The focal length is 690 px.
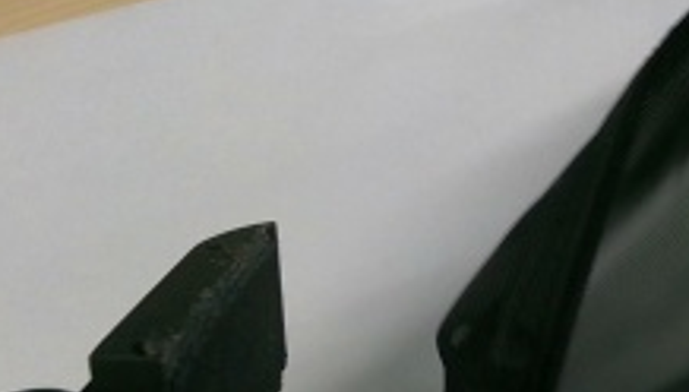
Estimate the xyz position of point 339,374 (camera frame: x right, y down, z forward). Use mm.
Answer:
(-1, 49, 189)

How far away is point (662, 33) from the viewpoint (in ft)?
0.831

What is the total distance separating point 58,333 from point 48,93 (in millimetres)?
100

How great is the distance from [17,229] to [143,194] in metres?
0.039

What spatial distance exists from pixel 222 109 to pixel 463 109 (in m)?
0.085

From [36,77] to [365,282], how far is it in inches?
6.07

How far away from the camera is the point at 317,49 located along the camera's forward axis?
267mm

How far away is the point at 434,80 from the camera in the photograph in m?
0.251

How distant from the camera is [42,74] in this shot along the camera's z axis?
0.904ft

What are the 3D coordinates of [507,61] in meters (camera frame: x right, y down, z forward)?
(0.061, -0.050, 0.253)

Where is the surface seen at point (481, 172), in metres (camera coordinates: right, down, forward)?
(0.046, -0.008, 0.224)

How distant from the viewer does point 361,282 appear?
8.06 inches

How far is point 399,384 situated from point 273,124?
0.346ft

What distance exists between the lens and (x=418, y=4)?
0.277m

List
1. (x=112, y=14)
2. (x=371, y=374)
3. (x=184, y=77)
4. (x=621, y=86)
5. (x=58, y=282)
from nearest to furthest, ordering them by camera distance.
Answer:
(x=371, y=374) < (x=58, y=282) < (x=621, y=86) < (x=184, y=77) < (x=112, y=14)

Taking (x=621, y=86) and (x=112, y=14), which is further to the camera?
(x=112, y=14)

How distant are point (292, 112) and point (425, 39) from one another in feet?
0.195

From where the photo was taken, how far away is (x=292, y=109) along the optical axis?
9.85 inches

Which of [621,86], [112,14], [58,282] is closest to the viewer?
[58,282]

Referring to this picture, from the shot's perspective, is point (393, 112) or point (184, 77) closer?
point (393, 112)

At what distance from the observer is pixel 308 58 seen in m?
0.265

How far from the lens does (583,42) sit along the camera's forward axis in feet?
0.835

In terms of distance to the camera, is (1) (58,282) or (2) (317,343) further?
(1) (58,282)
